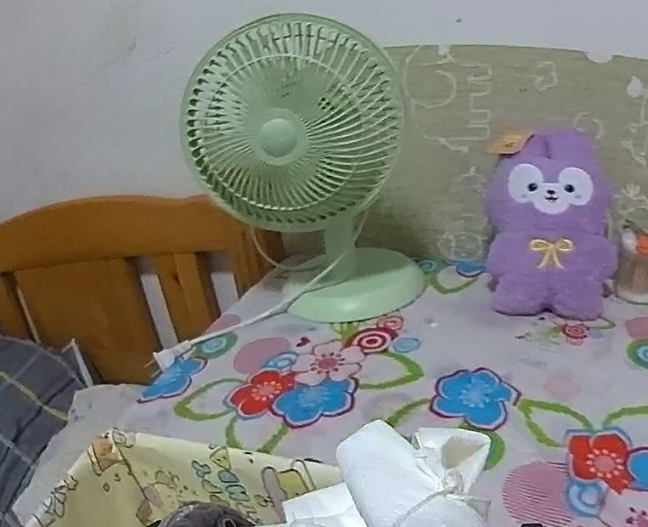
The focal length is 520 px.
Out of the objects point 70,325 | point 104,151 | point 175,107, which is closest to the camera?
point 175,107

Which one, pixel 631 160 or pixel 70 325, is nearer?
pixel 631 160

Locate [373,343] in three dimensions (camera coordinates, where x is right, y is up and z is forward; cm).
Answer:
(5.0, -8.1, 52.2)

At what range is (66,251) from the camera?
93.3 cm

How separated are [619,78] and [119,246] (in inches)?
31.11

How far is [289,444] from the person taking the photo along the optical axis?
400 mm

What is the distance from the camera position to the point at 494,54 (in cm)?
58.0

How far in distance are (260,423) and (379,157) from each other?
25.9 centimetres

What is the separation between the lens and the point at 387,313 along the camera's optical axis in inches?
22.73

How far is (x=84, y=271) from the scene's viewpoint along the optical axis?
3.078 feet

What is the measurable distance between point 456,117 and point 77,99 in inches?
25.57

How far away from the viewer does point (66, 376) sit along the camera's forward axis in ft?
3.144

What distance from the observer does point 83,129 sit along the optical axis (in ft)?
2.801

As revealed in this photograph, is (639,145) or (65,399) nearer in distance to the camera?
(639,145)

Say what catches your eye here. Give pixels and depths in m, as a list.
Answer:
- box [166, 481]: 0.280 m

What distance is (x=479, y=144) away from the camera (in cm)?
62.9

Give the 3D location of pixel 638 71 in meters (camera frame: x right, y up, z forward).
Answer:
(0.341, 0.252, 0.513)

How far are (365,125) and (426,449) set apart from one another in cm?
38.3
